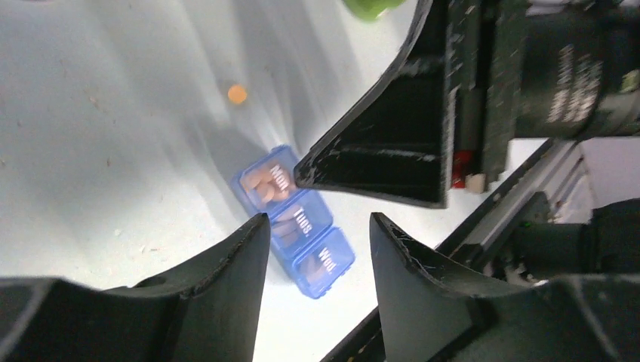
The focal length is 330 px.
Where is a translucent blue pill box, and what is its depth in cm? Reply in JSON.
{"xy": [312, 250], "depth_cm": 18.9}
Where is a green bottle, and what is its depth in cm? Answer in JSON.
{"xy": [370, 15], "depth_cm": 26.1}
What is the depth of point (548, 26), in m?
0.131
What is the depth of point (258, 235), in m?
0.124
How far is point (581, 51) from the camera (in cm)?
12.6
